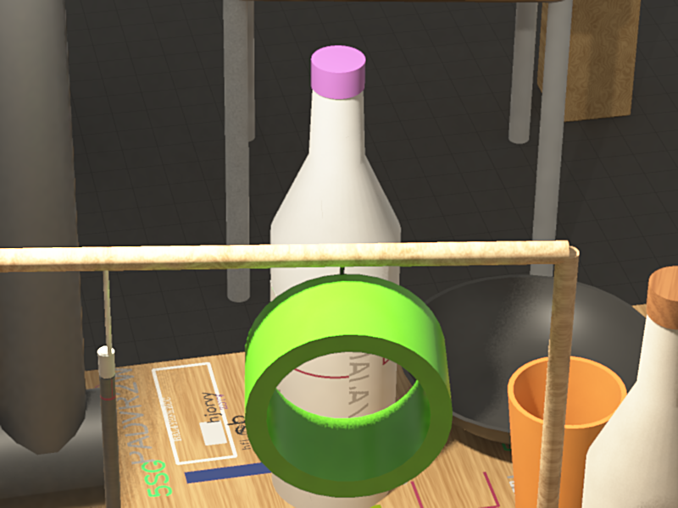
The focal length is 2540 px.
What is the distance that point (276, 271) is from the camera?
1479mm

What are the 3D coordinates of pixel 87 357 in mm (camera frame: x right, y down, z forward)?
(-306, 126, 3086)

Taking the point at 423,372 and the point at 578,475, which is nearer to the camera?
the point at 423,372

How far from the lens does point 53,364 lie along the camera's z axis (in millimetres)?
1362

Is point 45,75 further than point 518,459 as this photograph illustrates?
No

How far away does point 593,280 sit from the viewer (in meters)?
3.235

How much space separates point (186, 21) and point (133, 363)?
2.784ft

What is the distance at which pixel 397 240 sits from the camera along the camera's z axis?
1.472 meters

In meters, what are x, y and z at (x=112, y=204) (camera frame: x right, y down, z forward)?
(-0.301, -0.066, 3.366)

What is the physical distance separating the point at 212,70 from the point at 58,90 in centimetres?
239.2

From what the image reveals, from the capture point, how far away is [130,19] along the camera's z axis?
378.1cm

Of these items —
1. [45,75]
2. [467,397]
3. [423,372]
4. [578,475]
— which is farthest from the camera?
[467,397]

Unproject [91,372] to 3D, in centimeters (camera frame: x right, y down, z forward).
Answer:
(-16.4, 7.8, 167.3)

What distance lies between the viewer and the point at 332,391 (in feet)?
4.926

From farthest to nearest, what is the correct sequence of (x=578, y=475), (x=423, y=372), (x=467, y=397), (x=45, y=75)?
(x=467, y=397) → (x=578, y=475) → (x=45, y=75) → (x=423, y=372)

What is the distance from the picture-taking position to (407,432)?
3.949ft

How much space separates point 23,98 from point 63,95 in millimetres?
25

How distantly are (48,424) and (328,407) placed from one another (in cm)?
19.6

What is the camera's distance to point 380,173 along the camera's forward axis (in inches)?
135.29

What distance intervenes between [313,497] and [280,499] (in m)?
0.028

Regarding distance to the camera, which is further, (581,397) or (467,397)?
(467,397)

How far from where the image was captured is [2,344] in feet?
4.455

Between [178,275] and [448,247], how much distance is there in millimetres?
2071
